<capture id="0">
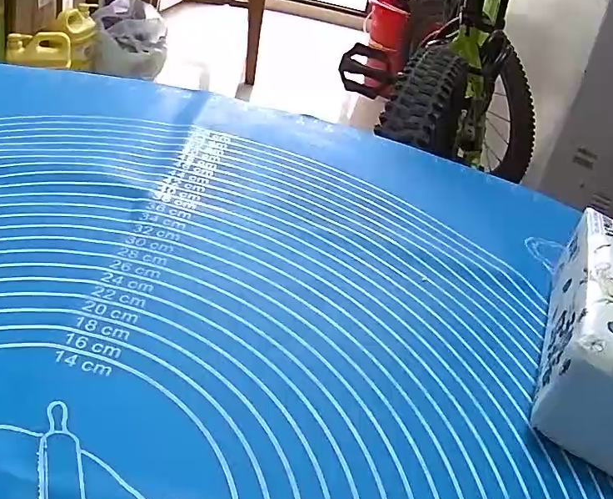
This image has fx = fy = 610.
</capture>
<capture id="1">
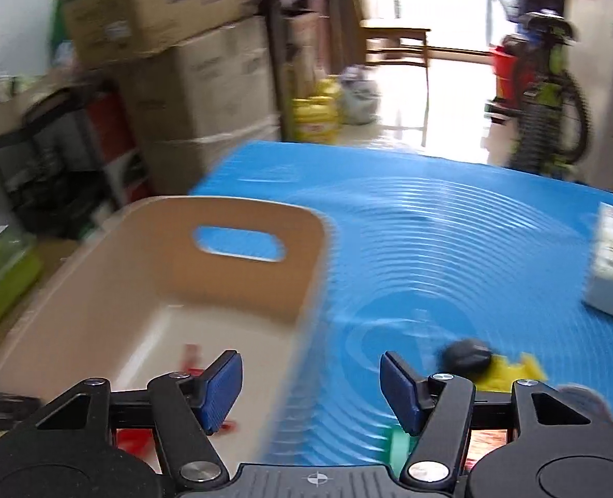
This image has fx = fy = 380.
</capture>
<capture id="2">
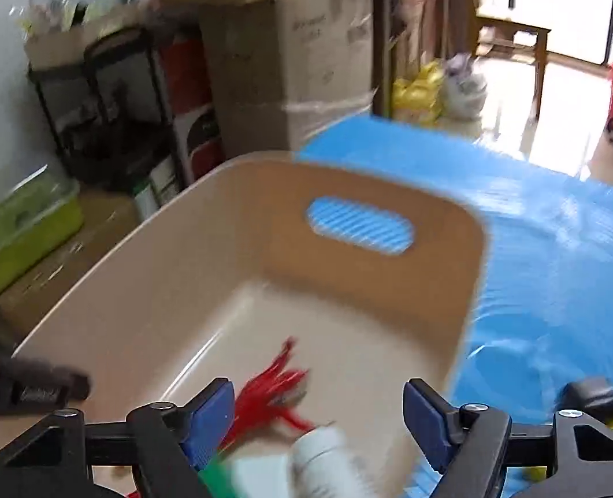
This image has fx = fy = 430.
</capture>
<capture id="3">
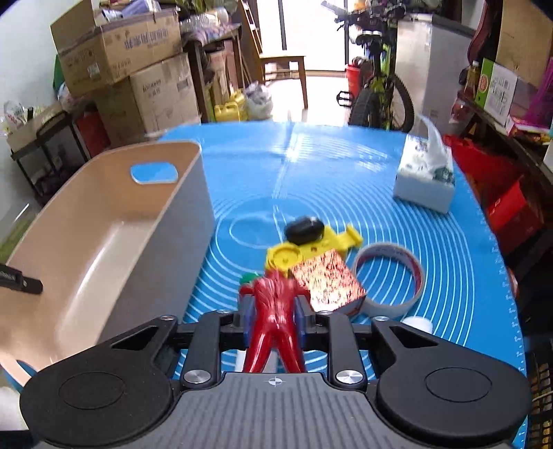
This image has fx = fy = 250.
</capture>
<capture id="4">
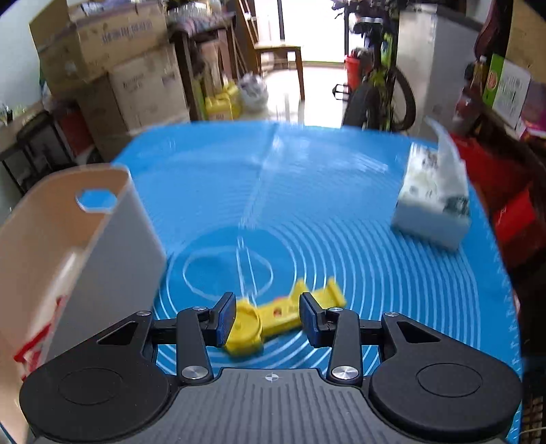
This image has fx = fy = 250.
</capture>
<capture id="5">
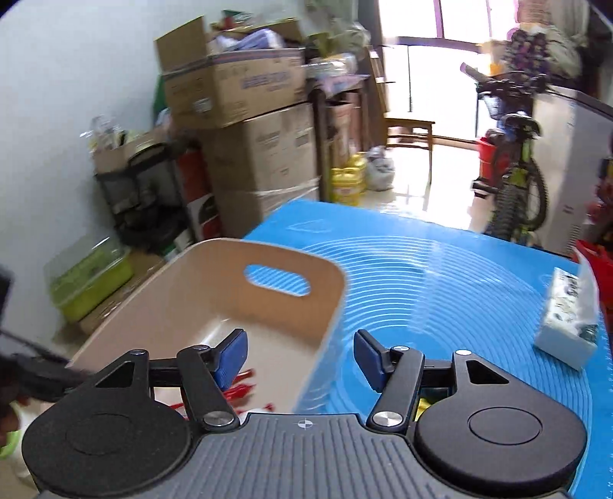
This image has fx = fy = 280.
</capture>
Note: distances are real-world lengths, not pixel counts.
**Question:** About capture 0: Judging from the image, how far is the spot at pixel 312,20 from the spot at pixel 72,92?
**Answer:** 98.7 inches

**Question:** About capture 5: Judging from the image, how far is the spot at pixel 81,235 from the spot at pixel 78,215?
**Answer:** 3.2 inches

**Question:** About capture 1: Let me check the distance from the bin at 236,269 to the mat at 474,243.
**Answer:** 9.9 inches

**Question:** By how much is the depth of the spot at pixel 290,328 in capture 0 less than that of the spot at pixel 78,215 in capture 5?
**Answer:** 25.4 inches

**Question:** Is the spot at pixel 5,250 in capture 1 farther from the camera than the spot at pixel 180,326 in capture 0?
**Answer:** yes

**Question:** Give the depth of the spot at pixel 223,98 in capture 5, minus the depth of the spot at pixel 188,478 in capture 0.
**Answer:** 19.7 inches

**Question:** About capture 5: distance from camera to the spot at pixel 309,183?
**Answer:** 45.2 inches

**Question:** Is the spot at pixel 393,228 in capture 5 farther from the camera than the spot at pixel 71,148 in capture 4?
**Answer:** no

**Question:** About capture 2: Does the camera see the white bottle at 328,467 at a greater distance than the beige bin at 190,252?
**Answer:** no

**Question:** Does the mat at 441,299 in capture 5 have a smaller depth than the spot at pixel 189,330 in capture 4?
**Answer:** no

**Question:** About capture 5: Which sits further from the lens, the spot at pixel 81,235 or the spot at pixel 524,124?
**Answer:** the spot at pixel 81,235

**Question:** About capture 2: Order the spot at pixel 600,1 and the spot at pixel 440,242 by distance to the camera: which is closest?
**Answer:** the spot at pixel 440,242

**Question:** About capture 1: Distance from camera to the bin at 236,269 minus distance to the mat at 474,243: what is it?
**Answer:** -2.3 inches

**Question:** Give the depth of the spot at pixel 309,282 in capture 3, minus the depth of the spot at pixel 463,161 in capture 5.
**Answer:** -71.2 inches

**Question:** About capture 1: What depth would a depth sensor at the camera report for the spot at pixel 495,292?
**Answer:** 13.3 inches

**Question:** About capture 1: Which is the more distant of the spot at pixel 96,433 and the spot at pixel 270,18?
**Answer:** the spot at pixel 270,18

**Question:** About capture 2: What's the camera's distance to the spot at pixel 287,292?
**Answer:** 14.0 inches

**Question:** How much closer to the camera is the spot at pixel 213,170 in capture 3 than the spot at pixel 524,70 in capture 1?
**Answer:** 32.8 inches

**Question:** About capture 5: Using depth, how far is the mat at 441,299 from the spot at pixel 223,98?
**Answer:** 28.8 inches

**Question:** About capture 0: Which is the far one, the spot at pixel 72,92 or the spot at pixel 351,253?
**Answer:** the spot at pixel 72,92

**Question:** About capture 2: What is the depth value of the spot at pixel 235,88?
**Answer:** 37.6 inches

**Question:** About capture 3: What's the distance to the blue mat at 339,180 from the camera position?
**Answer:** 14.9 inches

